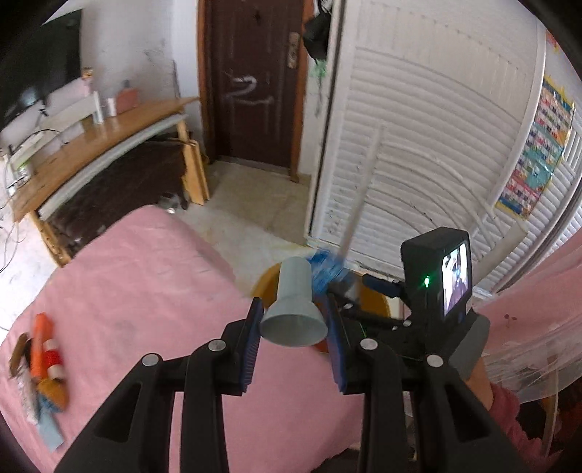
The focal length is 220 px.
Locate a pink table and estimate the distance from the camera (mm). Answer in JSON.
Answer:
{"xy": [145, 291], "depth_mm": 209}

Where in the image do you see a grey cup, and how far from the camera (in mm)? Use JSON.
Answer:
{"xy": [294, 313], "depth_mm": 98}

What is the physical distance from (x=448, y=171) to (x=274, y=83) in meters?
1.454

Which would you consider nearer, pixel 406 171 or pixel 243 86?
pixel 406 171

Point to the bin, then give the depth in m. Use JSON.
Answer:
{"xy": [378, 305], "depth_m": 0.374}

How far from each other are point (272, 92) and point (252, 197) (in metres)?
0.805

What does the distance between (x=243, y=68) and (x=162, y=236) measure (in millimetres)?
1641

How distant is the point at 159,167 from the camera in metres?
1.000

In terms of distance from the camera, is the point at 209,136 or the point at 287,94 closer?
the point at 287,94

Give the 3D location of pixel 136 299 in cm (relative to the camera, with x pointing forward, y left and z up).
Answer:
(20.1, 17.5, -5.8)

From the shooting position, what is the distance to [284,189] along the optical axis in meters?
1.653

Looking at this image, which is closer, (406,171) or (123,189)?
(406,171)

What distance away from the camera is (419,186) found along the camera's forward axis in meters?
0.393

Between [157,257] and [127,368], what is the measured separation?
5.50 inches

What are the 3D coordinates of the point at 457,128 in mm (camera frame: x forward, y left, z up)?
(545, -589, 425)

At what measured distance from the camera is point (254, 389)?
16.0 cm

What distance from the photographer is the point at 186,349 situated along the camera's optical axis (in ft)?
0.576

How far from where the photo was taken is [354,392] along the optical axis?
0.210 ft

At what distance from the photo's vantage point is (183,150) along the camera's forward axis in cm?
116.3

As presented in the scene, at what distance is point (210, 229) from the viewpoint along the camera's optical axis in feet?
4.384
